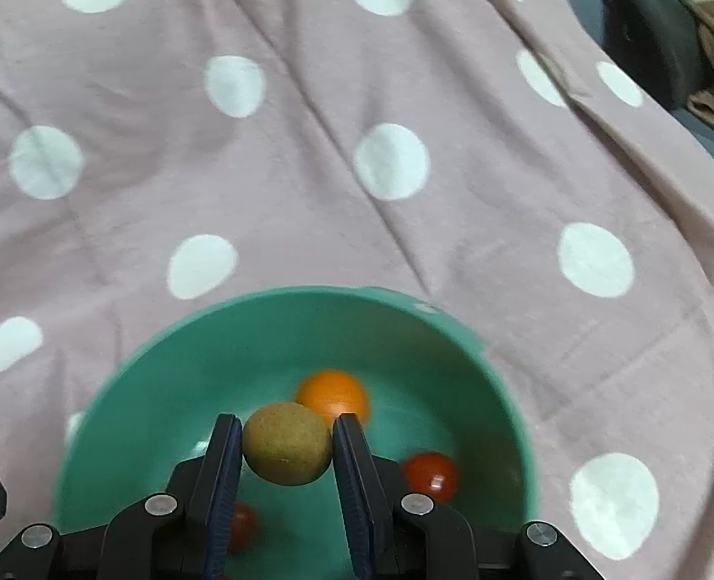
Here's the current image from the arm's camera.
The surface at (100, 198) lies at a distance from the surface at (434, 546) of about 38 centimeters.
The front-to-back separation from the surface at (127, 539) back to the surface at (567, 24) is 35 centimeters.
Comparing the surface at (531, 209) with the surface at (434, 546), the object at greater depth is the surface at (531, 209).
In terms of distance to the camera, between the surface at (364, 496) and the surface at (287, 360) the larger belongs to the surface at (287, 360).
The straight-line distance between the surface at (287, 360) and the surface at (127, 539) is 18 centimeters.
